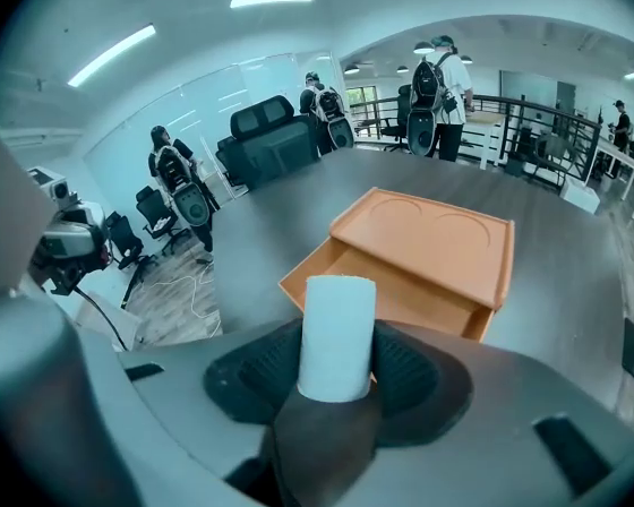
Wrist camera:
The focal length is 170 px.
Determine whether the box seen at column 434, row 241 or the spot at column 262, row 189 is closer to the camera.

the box seen at column 434, row 241

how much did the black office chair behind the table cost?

Can't tell from a photo

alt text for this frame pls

A gripper holds a white cylinder by an open orange-brown box on a dark table, with people wearing backpacks in the background.

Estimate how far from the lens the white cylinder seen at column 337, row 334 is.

8.5 cm

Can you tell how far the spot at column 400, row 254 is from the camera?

20.3 cm

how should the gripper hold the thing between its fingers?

Gently, keeping it upright

